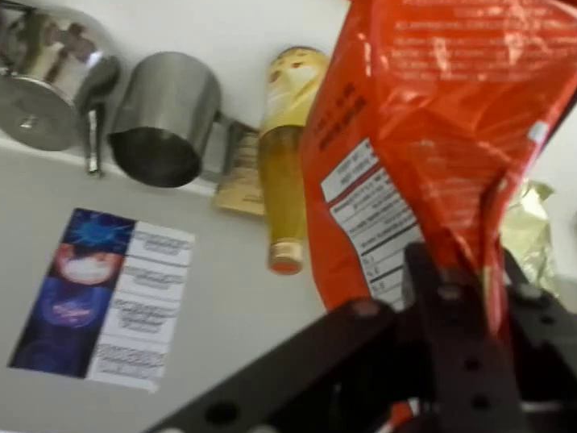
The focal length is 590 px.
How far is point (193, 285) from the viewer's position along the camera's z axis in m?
0.642

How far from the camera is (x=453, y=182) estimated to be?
13.0cm

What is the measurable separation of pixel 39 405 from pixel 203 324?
164 millimetres

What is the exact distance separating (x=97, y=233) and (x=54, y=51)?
185 millimetres

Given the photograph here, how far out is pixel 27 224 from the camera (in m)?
0.619

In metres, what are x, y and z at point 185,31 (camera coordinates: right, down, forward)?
(-0.113, -0.207, 0.669)

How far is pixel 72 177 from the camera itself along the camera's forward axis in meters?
0.679

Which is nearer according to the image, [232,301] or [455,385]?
[455,385]

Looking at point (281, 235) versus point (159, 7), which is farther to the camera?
point (159, 7)

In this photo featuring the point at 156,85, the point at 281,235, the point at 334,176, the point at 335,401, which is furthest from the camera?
the point at 156,85

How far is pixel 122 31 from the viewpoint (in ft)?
2.201

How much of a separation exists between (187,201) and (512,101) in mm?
609

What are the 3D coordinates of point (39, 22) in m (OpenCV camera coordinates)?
(-0.245, -0.193, 0.610)

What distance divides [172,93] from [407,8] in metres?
0.517

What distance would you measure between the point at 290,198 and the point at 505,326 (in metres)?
0.445

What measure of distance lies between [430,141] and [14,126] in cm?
55.3

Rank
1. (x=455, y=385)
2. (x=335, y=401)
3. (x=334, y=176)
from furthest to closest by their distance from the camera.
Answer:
1. (x=334, y=176)
2. (x=335, y=401)
3. (x=455, y=385)

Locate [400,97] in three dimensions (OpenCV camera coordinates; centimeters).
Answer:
(2.5, -2.7, 13.3)

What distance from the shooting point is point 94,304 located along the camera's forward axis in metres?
0.583

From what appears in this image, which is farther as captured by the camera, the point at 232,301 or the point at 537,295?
the point at 232,301

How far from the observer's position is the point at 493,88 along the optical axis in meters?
0.127

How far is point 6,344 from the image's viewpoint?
53.0 cm

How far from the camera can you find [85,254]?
2.022 ft
